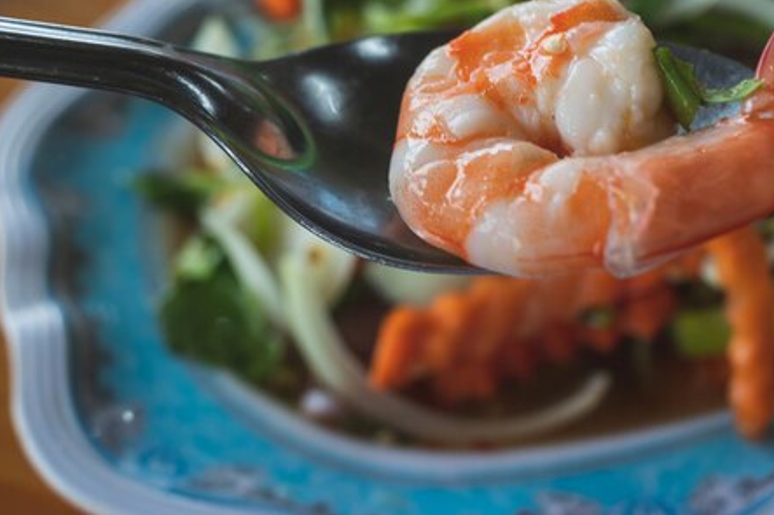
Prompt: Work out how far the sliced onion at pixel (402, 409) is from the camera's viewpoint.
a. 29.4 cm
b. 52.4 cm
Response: a

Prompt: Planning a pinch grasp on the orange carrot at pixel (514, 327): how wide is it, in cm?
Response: 1.6 cm

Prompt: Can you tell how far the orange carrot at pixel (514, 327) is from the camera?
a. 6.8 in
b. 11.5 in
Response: b

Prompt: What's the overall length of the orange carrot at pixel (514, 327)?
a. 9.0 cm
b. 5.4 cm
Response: b

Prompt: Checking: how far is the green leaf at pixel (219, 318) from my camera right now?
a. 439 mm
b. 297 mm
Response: b

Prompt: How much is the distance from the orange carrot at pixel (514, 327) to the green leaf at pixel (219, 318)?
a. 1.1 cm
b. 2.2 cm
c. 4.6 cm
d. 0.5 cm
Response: c

